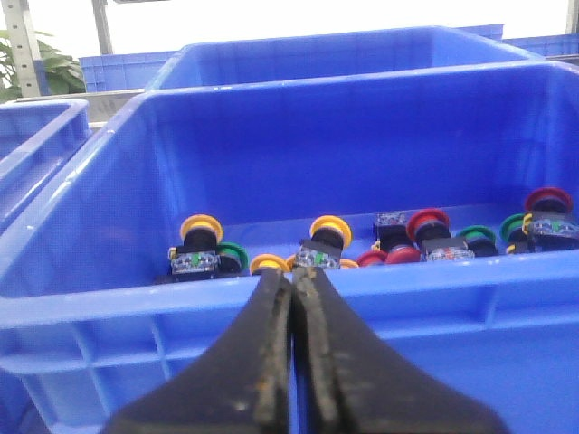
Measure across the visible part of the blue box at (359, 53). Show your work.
True size ≈ 43.2 cm
Edge pixels: (162, 68), (497, 43)
Apparent size = √((497 − 162)² + (68 − 43)²) = 336 px
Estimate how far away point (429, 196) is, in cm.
50.7
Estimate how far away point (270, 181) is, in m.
0.485
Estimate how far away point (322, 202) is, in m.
0.502
